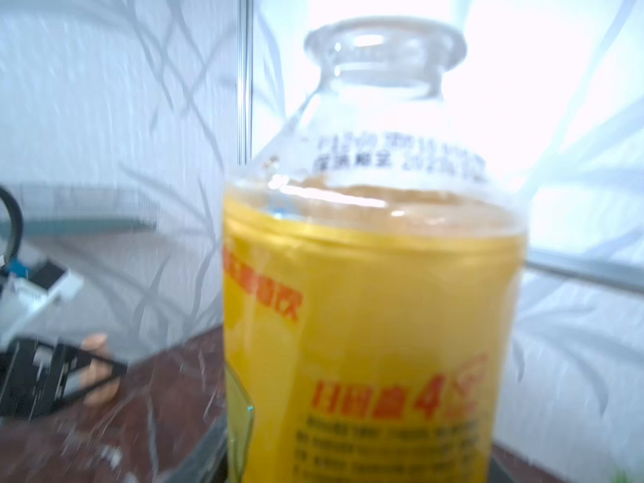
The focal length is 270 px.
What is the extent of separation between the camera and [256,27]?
80.5 cm

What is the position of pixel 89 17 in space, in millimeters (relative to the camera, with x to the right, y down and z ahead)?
(-472, -428, 583)

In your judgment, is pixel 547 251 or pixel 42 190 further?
pixel 42 190

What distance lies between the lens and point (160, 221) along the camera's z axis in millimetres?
764

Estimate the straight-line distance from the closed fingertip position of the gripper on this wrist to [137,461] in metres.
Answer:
0.583

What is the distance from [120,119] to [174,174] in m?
0.158

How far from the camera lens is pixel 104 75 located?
0.618 m

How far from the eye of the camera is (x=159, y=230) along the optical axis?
2.520 ft

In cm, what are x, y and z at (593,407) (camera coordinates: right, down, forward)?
(49.2, 28.2, 46.3)

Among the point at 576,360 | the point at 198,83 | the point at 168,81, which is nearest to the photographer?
the point at 576,360

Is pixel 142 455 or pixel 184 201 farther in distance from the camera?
pixel 184 201

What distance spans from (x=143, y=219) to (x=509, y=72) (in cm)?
86.1

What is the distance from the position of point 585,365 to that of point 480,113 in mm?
473

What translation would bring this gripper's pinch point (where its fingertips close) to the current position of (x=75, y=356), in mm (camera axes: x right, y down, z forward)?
(-265, 63, 208)

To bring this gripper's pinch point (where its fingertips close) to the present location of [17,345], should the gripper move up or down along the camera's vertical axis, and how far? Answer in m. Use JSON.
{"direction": "down", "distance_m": 0.046}

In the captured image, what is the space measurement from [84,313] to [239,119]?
634 millimetres

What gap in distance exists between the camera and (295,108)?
772mm

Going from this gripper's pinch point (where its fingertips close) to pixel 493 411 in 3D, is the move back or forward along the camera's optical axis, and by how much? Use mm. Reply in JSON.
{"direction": "back", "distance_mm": 41}

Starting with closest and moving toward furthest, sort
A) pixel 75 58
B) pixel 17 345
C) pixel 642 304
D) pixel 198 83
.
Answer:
pixel 17 345
pixel 642 304
pixel 75 58
pixel 198 83

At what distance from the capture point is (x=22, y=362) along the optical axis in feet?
0.917

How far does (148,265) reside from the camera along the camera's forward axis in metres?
0.764

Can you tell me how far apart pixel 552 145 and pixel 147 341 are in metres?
1.045

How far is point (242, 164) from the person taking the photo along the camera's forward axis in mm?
906

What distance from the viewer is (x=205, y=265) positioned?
893mm

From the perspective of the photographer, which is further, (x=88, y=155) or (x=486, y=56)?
(x=88, y=155)

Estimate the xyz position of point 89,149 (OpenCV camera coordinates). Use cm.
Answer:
(-50.9, -19.0, 62.6)

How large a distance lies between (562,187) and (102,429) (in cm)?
93.3
